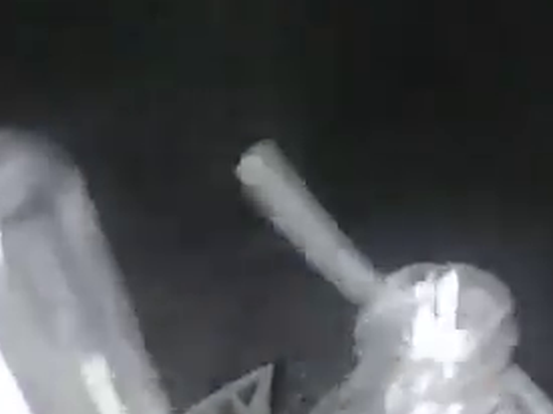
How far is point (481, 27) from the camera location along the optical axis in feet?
0.410

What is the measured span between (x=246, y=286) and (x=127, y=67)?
3.8 centimetres

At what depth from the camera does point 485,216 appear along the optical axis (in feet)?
0.453

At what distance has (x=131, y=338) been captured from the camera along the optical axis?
0.484ft

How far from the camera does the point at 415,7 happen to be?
12.4cm

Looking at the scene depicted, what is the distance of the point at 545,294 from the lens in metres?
0.144

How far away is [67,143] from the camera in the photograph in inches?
5.31

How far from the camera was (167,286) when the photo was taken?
5.68 inches

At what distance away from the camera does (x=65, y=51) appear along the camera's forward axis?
129mm

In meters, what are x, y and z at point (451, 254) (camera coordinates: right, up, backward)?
(0.027, -0.007, -0.141)

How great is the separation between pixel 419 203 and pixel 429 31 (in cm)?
2.6

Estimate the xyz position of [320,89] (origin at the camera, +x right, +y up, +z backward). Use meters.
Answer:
(0.006, 0.017, -0.130)

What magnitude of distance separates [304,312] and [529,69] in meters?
0.051

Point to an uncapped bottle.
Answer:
[437, 318]
